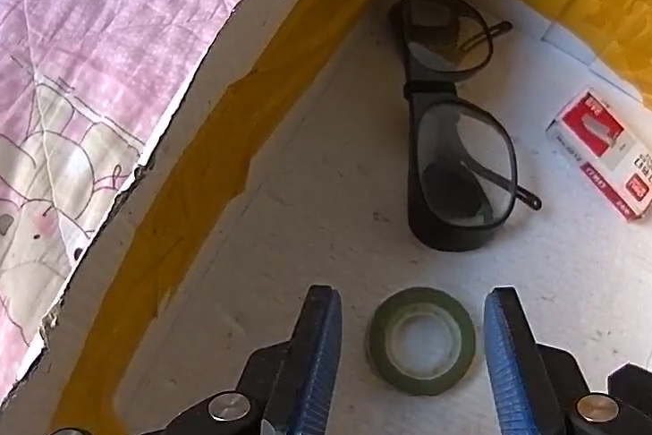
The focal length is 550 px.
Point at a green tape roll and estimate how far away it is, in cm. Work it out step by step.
Position in the image: (422, 353)
Edge pixels: (421, 286), (421, 396)
Size in the image = 396 - 286 = 110 px
True size ≈ 4.8 cm
Depth = focal length · true size / size in the image = 550 · 4.8 / 110 = 24.0 cm
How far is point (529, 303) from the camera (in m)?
0.257
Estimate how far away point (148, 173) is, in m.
0.123
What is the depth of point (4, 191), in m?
0.215
